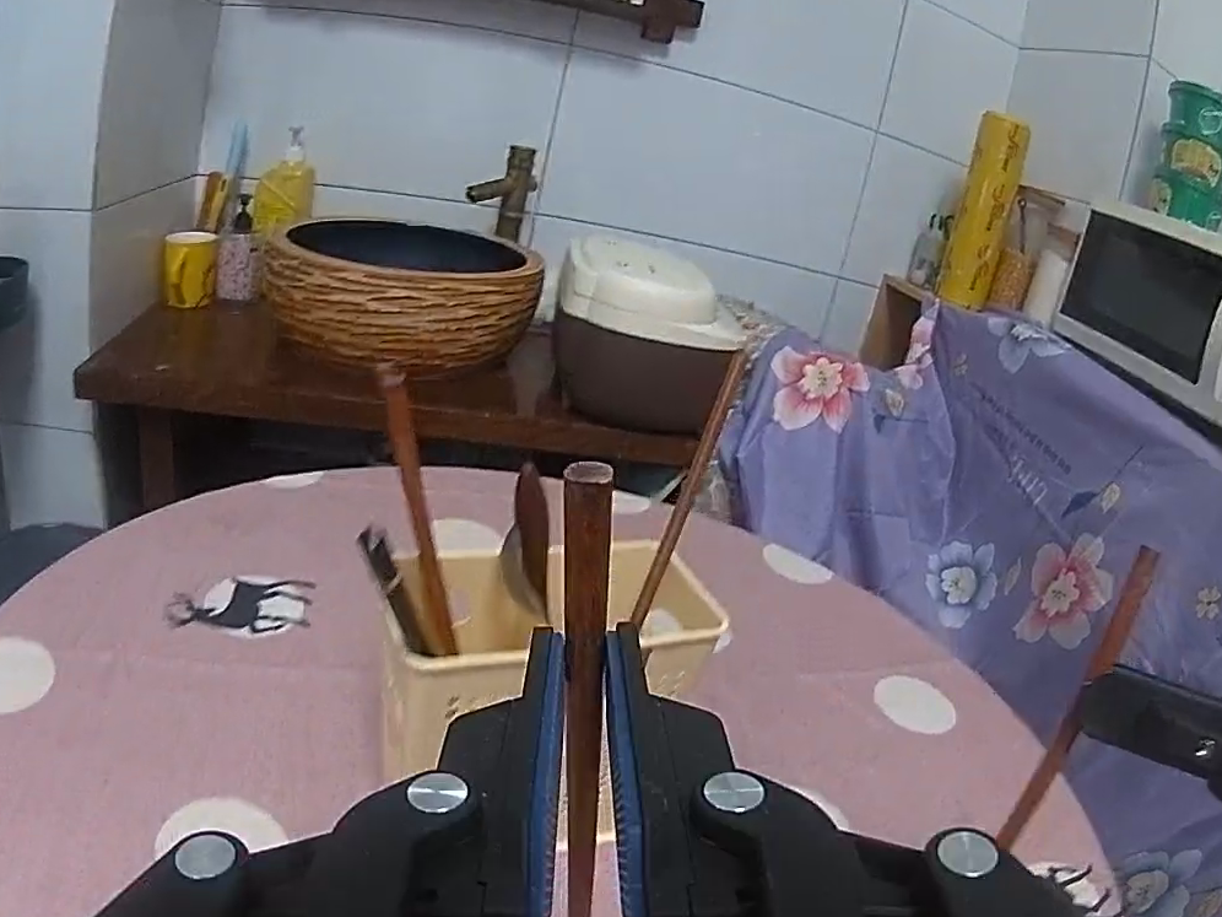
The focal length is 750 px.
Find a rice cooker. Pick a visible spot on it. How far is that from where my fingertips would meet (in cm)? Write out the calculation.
Where the fingertips would meet: at (583, 651), depth ≈ 13.1 cm
Rice cooker: at (647, 344), depth ≈ 83.8 cm
Forward = object depth − fingertip depth = 83.8 − 13.1 = 70.7 cm
Right of the fingertips ≈ 7.0 cm
Down from the fingertips ≈ -15.9 cm
Total distance = √(forward² + right² + down²) = √(70.7² + 7.0² + (-15.9)²) = 72.8 cm
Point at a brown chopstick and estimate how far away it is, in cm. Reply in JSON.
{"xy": [668, 549], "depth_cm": 36.1}
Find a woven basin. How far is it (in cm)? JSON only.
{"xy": [430, 298], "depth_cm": 83.9}
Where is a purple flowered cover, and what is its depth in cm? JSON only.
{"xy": [988, 481], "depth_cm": 103.6}
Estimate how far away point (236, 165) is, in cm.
105.8
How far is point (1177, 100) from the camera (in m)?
0.810
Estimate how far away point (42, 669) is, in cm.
36.9
